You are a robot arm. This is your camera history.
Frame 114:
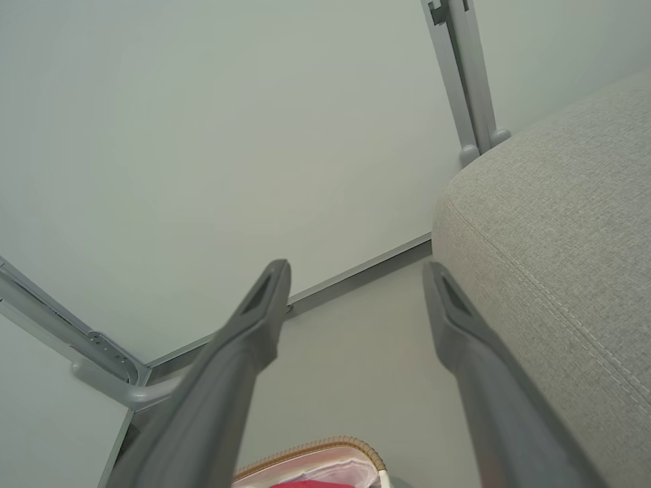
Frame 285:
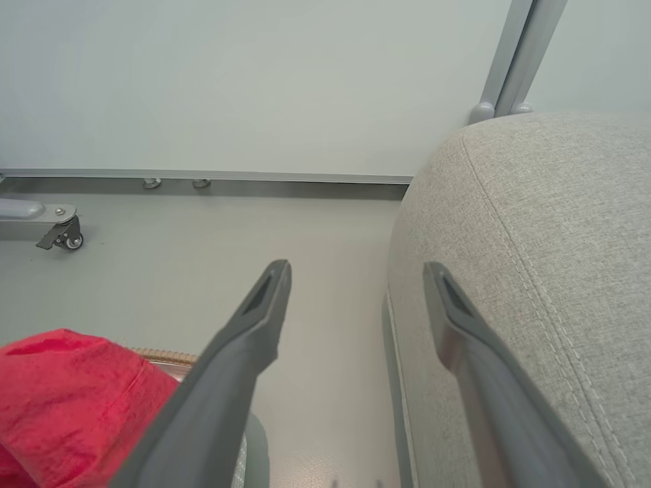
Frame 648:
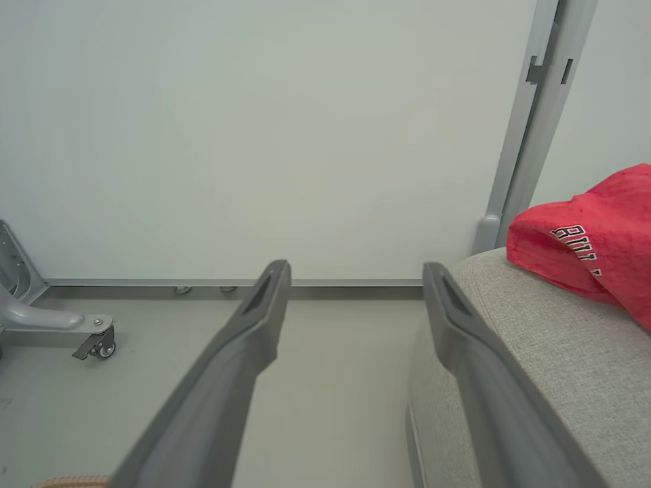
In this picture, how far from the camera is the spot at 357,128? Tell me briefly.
Somewhere near 21.3 inches.

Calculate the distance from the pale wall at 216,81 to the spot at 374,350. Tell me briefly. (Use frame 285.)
19.7 inches or so.

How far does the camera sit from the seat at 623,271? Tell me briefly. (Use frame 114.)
8.1 inches, roughly.

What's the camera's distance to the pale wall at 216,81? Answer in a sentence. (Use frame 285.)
It's roughly 21.7 inches from the lens.

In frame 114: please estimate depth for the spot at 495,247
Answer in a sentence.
I'd estimate 12.0 inches.

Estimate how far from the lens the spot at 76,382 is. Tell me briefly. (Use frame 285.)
Depth: 9.3 inches.

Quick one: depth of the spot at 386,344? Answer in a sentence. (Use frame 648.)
The camera is 26.2 inches from the spot at 386,344.

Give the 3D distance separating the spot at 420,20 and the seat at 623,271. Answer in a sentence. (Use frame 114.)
It comes to 20.9 inches.

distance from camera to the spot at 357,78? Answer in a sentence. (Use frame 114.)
The camera is 23.3 inches from the spot at 357,78.

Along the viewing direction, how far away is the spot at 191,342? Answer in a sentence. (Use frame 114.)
I'd estimate 34.7 inches.

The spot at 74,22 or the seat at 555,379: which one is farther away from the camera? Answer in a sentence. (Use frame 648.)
That's the spot at 74,22.

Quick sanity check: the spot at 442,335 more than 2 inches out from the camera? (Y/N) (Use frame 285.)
Y

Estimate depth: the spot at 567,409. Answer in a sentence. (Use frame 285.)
The spot at 567,409 sits about 6.0 inches away.

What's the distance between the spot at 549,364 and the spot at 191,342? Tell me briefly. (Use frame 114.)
~33.2 inches

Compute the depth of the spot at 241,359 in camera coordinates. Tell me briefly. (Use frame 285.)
About 3.0 inches.

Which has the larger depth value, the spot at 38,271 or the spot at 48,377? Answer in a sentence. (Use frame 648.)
The more distant is the spot at 38,271.

